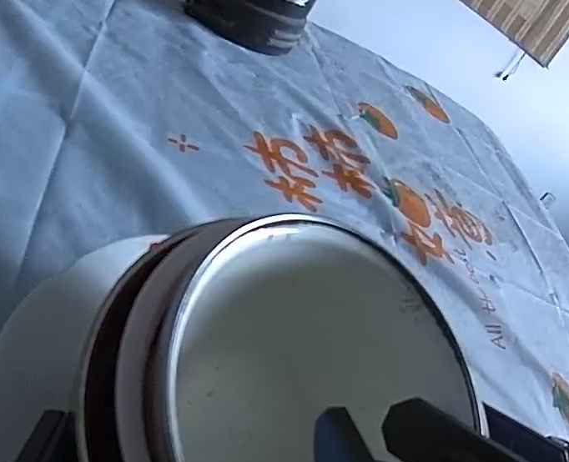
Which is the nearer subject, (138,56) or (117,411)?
(117,411)

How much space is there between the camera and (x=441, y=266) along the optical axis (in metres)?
0.40

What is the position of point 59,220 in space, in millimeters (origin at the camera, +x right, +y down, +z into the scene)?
(-107, -7, 229)

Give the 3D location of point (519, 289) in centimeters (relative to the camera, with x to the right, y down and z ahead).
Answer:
(23.2, 5.1, 46.2)

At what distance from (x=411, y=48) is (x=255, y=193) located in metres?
1.80

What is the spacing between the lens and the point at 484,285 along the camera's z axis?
16.44 inches

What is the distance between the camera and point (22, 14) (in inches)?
13.72

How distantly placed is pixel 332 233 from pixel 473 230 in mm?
379

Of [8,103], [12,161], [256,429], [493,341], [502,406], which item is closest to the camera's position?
[256,429]

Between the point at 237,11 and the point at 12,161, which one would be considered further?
the point at 237,11

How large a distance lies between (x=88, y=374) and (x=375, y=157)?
40.4 centimetres

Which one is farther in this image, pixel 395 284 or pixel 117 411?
pixel 395 284

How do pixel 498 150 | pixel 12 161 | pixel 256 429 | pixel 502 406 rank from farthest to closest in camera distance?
pixel 498 150
pixel 502 406
pixel 12 161
pixel 256 429

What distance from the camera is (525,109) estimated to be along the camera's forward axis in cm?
210.8

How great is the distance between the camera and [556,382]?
38.4cm

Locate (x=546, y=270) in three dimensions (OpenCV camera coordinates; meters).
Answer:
(0.315, 0.038, 0.551)

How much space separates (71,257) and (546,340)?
41.5 cm

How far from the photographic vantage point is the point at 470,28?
185.3 centimetres

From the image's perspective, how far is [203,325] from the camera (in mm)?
146

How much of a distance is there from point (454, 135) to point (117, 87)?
1.682ft

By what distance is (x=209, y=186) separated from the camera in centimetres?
30.7

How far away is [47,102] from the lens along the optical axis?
28.5 centimetres

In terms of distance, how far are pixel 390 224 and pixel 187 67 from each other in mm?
208
